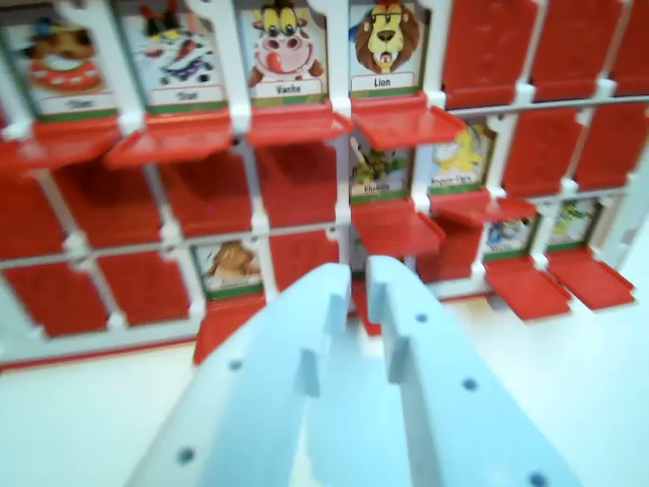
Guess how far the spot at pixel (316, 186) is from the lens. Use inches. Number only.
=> 4.9
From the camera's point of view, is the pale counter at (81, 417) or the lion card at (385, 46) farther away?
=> pale counter
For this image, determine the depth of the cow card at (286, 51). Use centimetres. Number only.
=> 10.5
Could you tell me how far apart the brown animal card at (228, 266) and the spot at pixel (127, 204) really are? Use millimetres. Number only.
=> 45
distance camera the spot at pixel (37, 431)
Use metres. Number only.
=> 0.150
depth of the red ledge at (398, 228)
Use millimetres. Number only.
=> 122
